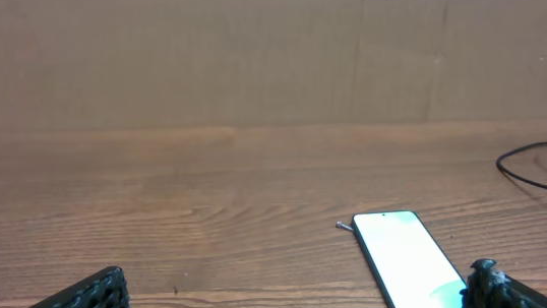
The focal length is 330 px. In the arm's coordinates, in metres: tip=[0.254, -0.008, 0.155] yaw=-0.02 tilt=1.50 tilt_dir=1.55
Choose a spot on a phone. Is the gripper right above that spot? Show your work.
Phone: pixel (421, 283)
Where the gripper would land: below the picture
Error right in the picture ≈ 0.120 m
Error up in the picture ≈ 0.135 m
Picture right, in the arm's axes = (cos(yaw), sin(yaw)) = (cos(-0.02), sin(-0.02)) = (1.000, -0.020)
Picture up, in the arm's axes = (-sin(yaw), cos(yaw)) = (0.020, 1.000)
Move = error right · picture right + error up · picture up = 0.120 · (1.000, -0.020) + 0.135 · (0.020, 1.000) = (0.123, 0.133) m
New position = tip + move = (0.254, -0.008) + (0.123, 0.133) = (0.377, 0.125) m
Length of the move = √(0.123² + 0.133²) = 0.181 m
Lined up (within 0.02 m)? 0.181 ≥ 0.02, so no
